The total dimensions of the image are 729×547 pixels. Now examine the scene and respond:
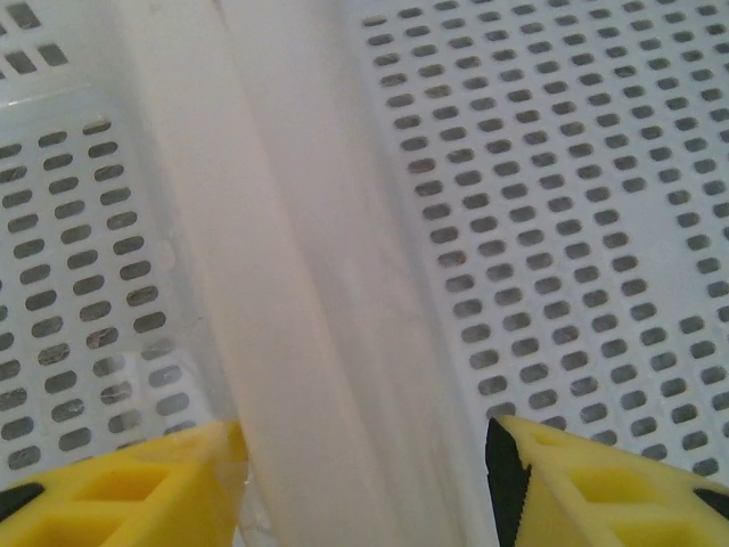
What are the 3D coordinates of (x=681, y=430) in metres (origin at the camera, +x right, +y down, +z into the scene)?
(0.118, 0.057, 0.163)

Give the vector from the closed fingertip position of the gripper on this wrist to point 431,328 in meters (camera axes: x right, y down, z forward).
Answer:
(0.024, -0.016, 0.065)

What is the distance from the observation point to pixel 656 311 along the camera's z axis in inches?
6.63

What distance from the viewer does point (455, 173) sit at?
173 mm

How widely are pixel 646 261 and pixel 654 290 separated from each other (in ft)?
0.037

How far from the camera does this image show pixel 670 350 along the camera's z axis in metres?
0.166

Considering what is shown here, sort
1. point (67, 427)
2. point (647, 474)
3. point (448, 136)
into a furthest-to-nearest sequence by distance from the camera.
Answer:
1. point (448, 136)
2. point (67, 427)
3. point (647, 474)

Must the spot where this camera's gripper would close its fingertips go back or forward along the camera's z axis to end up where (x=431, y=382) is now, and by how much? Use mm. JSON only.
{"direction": "forward", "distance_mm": 60}

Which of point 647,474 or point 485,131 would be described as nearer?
point 647,474

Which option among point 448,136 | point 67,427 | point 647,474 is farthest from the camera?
point 448,136

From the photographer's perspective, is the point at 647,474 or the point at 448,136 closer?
the point at 647,474

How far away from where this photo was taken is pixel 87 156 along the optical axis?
0.165 metres

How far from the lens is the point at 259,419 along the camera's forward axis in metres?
0.080

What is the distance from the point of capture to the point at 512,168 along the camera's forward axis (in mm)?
174

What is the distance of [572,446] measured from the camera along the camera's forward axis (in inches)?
2.96

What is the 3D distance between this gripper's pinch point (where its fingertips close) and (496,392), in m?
0.083

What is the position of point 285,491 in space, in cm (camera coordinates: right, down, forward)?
(-1.3, 3.8, 7.8)

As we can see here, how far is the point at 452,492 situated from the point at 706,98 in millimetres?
191

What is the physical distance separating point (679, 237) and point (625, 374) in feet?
0.194

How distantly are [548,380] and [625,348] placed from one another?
3.2 cm

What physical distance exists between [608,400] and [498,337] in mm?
46

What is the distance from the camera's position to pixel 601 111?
0.182 metres

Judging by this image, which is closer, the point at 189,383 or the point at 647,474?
the point at 647,474

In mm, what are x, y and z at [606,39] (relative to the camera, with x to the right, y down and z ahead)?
(106, -100, 189)

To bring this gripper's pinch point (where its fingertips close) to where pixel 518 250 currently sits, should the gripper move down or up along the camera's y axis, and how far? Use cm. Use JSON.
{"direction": "up", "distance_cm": 4.4}

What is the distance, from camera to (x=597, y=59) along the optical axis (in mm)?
187
